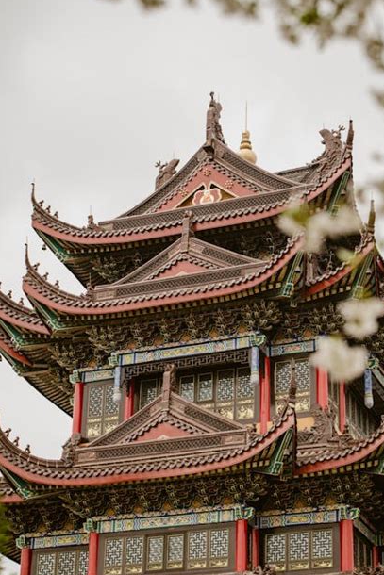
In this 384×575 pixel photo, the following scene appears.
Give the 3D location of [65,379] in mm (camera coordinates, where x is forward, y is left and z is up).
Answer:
(61801, 3255, -2368)

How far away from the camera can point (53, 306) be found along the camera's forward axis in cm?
5744

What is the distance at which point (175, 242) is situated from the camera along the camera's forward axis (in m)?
59.1

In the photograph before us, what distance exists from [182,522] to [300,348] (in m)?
6.10

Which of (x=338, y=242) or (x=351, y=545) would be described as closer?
(x=351, y=545)

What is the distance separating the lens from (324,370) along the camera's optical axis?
2113 inches

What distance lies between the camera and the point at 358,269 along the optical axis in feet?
173

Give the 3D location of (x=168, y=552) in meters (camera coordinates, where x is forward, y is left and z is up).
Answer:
(50.76, 0.50, -5.61)

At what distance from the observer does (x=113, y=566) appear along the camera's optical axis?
51.6 metres

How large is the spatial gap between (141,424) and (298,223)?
1530 inches

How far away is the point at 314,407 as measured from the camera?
53.1 metres

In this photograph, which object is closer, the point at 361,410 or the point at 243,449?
the point at 243,449

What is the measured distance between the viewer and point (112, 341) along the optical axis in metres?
58.2

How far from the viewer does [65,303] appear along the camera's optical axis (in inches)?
2254

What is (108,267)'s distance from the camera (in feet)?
205

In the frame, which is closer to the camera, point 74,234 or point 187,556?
point 187,556

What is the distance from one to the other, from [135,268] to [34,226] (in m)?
3.00

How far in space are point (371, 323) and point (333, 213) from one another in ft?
137

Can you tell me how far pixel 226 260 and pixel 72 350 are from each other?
5539 millimetres

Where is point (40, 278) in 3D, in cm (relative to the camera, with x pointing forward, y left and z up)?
(5903, 374, 22)

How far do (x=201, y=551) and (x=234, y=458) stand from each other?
98.1 inches
